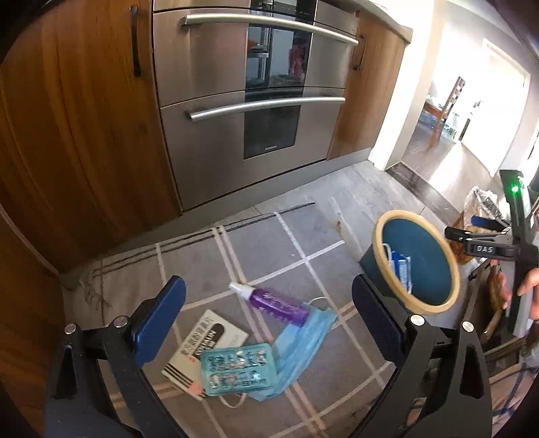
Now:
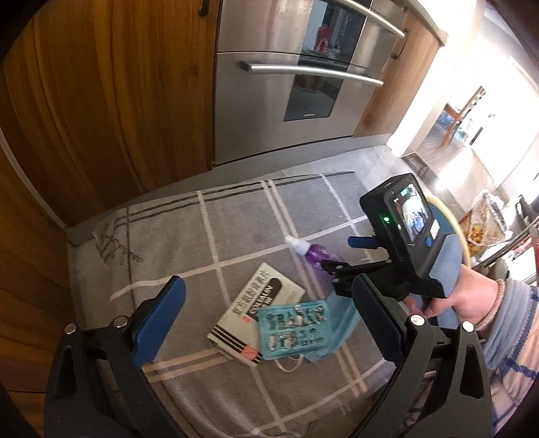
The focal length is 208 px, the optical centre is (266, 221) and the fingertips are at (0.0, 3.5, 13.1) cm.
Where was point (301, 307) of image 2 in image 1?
[243, 350]
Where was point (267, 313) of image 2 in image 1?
[209, 355]
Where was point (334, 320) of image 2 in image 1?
[280, 362]
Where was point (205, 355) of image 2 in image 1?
[161, 388]
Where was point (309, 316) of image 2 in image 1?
[249, 359]
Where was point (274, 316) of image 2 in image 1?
[215, 358]
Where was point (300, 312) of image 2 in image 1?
[241, 355]
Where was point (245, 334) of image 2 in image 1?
[191, 372]
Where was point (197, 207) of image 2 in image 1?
[155, 259]
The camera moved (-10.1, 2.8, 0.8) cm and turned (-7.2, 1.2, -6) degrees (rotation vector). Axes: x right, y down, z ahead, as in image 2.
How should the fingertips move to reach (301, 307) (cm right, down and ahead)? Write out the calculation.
In image 1: (243, 350)
Lens distortion: too large to triangulate
Depth by eye ≈ 25.4 cm
Right of the camera ≈ 4.6 cm
Down from the camera ≈ 11.2 cm
Offset = (right, down, depth) − fingertips = (4.6, 11.2, 25.4) − (0.0, 3.5, 13.1) = (4.6, 7.7, 12.3) cm
Would the fingertips close on that exact spot? no
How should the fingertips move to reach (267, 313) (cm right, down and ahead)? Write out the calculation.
In image 1: (209, 355)
Lens distortion: too large to triangulate
Depth by eye ≈ 24.1 cm
Right of the camera ≈ 0.1 cm
Down from the camera ≈ 11.4 cm
Offset = (right, down, depth) − fingertips = (0.1, 11.4, 24.1) − (0.0, 3.5, 13.1) = (0.1, 7.9, 11.0) cm
Would the fingertips close on that exact spot? no
